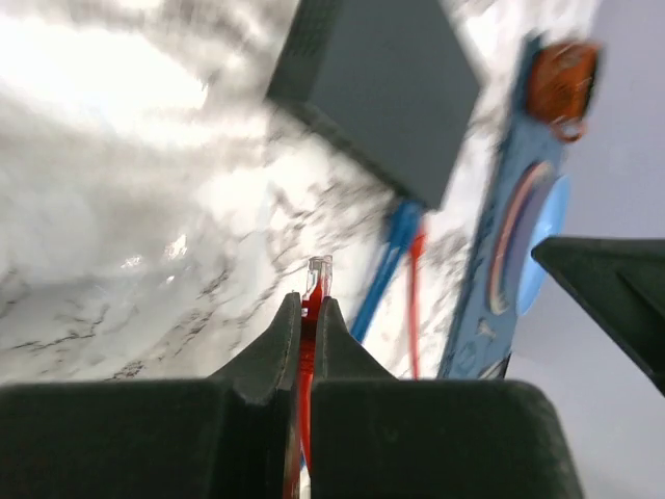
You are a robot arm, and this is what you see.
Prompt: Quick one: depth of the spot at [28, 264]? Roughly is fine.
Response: 12cm.

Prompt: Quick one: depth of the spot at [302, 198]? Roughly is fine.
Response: 21cm.

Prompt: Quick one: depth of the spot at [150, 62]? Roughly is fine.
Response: 13cm.

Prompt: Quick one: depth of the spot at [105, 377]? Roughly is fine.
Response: 15cm.

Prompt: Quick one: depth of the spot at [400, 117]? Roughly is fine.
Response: 22cm.

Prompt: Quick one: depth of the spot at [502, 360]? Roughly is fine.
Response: 71cm.

